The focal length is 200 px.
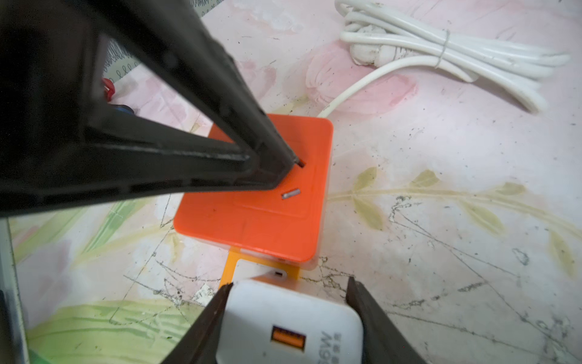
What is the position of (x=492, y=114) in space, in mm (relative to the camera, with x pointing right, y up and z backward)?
(174, 54, -178)

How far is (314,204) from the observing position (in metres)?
0.10

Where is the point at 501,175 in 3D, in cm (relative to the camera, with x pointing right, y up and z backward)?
(16.2, 0.5, -16.0)

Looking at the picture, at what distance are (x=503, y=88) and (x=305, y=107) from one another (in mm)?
175

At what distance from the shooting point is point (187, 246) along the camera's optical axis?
0.577ft

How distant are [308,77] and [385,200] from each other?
0.15m

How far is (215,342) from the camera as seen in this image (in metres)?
0.07

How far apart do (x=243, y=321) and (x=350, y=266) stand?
103 millimetres

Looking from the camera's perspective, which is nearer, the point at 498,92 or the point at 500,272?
the point at 500,272

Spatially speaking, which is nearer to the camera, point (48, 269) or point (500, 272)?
point (500, 272)

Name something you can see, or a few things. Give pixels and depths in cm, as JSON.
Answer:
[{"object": "white plug", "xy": [290, 315], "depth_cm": 7.1}]

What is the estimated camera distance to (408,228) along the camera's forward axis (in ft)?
0.51

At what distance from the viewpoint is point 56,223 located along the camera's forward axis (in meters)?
0.20

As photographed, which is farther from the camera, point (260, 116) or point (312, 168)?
point (312, 168)

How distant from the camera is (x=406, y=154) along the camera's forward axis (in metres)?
0.18

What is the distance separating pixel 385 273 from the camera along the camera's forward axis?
0.15m

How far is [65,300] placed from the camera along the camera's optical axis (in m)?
0.17

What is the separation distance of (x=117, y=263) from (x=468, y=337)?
0.27 metres
